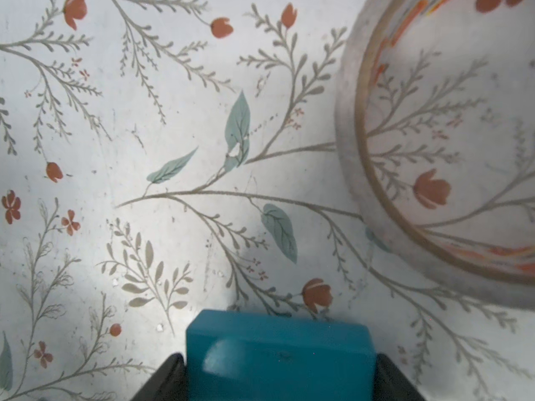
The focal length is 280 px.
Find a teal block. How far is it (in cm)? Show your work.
Pixel: (283, 374)
Edge pixels: (187, 365), (372, 385)
Size in the image = sqrt((372 - 187)**2 + (385 - 365)**2) = 186 px
Physical size ~ 5.7 cm
Distance = focal length * physical size / size in the image = 280 * 5.7 / 186 = 8.6 cm
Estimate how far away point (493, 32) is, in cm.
8.6
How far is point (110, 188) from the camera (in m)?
0.137
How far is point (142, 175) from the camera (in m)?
0.130
